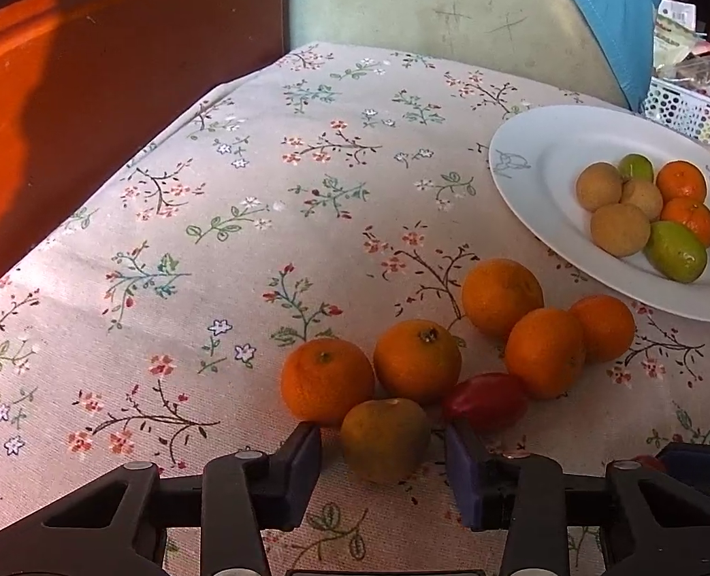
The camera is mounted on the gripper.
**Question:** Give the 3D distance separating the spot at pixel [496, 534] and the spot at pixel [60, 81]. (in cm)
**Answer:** ~30.0 centimeters

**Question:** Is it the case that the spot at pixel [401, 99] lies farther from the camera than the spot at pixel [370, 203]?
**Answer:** yes

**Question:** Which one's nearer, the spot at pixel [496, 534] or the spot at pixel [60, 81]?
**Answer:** the spot at pixel [496, 534]

